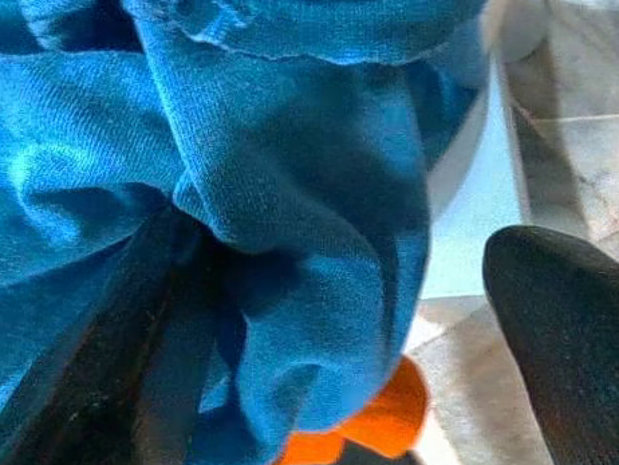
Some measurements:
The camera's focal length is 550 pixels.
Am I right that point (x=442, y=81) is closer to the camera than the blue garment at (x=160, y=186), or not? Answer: no
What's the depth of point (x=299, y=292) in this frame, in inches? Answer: 3.7 in
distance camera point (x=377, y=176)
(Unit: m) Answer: 0.100 m
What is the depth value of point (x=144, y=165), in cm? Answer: 8.4 cm
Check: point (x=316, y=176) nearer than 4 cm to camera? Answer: no
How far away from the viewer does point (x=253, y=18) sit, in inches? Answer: 2.8 in
